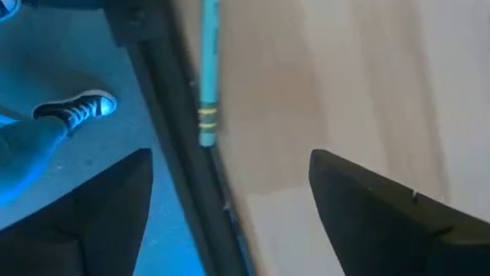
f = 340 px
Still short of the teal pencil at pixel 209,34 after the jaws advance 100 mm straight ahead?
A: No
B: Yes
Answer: A
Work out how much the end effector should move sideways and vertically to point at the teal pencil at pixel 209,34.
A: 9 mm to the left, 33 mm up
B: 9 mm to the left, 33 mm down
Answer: A
